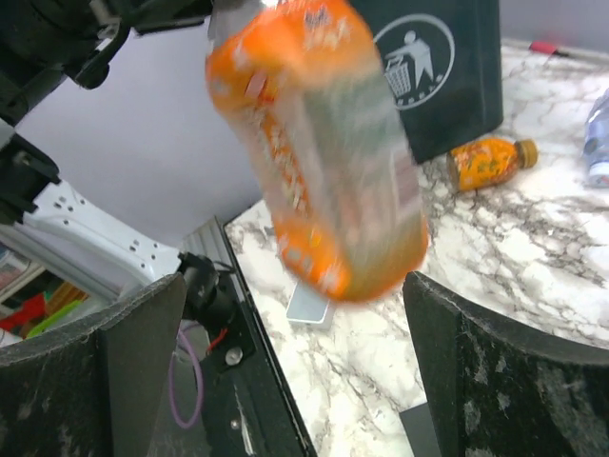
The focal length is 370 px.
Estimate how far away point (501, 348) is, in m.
0.07
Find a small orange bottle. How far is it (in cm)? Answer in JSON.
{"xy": [485, 162], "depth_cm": 53.1}
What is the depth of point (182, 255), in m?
0.55
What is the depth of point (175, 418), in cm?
56.2
